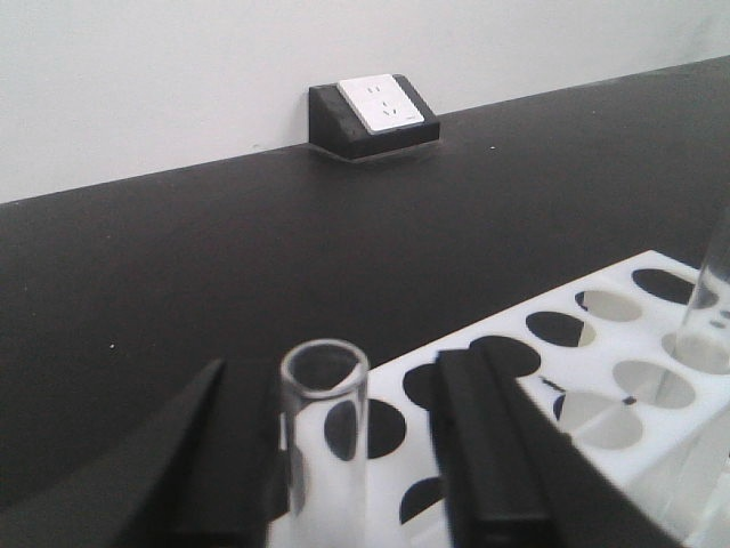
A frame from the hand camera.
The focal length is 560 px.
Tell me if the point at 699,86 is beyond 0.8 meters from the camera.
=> Yep.
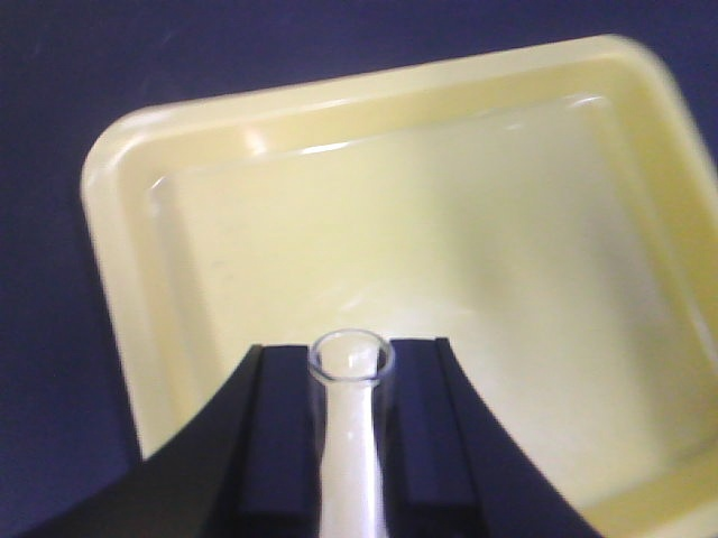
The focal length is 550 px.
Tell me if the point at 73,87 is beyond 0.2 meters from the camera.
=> Yep.
